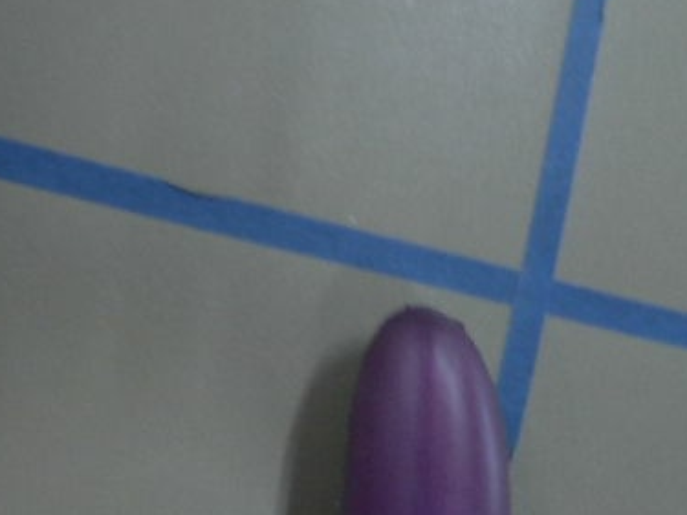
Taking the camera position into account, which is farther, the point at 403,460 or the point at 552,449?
the point at 552,449

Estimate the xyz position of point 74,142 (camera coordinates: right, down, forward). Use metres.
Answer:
(-0.066, -0.028, 0.207)

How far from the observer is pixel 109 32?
0.21 meters

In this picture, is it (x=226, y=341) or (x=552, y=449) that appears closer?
(x=226, y=341)

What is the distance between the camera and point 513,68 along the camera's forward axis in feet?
0.79

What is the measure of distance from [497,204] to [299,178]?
0.181 ft

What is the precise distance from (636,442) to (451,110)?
0.347ft

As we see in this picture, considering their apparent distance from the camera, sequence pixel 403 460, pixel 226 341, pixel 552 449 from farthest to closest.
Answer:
pixel 552 449
pixel 226 341
pixel 403 460

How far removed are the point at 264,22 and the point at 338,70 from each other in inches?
0.88

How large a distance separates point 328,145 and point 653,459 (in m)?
0.13

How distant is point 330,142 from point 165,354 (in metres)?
0.07

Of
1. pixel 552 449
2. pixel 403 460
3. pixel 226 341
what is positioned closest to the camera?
pixel 403 460

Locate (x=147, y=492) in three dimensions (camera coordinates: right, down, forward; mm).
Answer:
(-49, 58, 204)

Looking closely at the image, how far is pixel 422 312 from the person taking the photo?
205 millimetres

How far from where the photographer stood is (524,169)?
0.24 meters

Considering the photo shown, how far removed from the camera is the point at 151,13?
21.5 cm

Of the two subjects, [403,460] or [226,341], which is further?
[226,341]

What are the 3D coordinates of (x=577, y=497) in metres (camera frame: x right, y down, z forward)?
(0.065, 0.067, 0.237)

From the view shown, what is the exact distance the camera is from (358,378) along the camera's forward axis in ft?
0.67

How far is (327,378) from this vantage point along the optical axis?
21.9cm

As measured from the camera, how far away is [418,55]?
0.766 ft

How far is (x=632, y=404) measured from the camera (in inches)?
9.57

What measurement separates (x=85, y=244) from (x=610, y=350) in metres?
0.14
